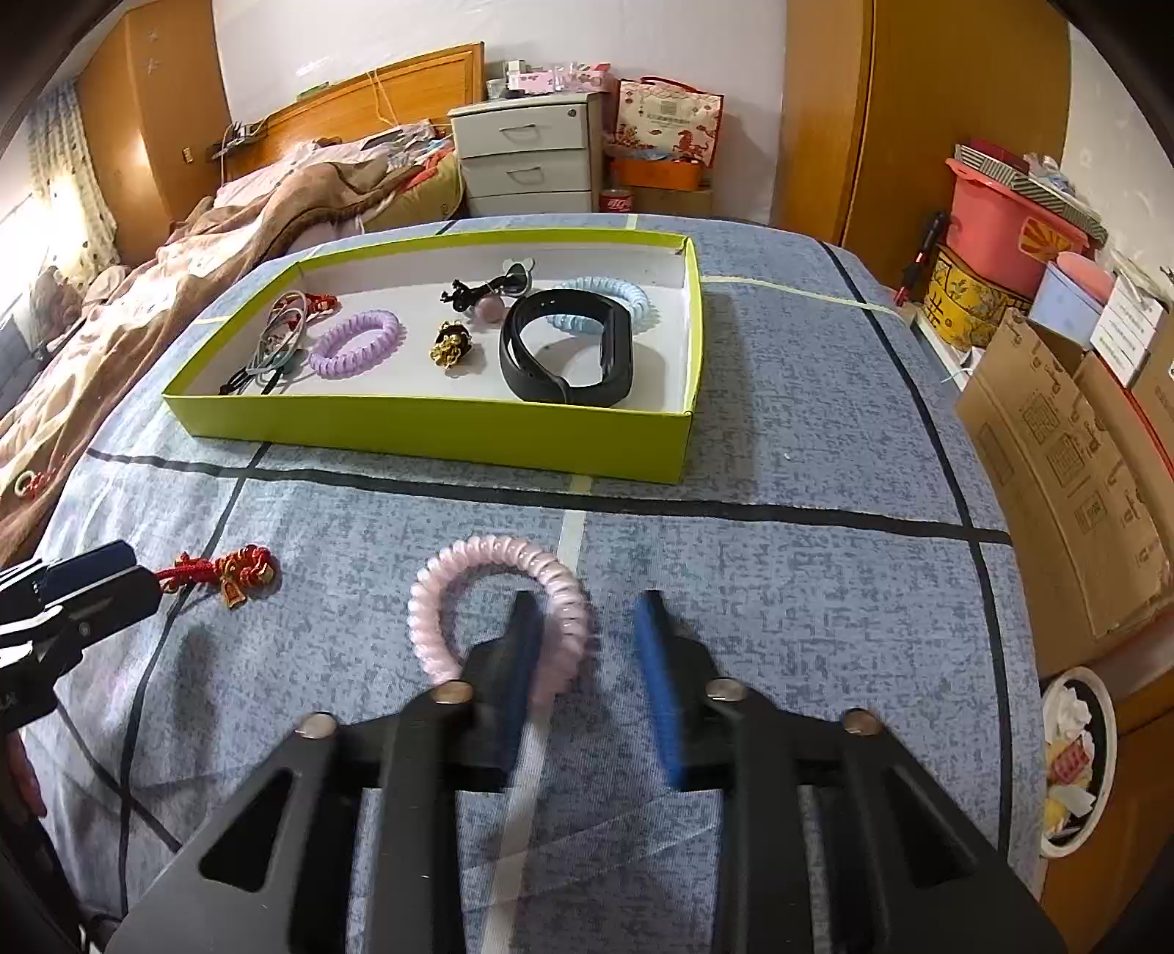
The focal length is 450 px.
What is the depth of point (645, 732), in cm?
10.4
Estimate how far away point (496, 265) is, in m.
0.240
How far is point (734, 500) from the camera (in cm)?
14.4
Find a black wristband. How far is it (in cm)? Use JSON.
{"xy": [523, 372], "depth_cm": 15.9}
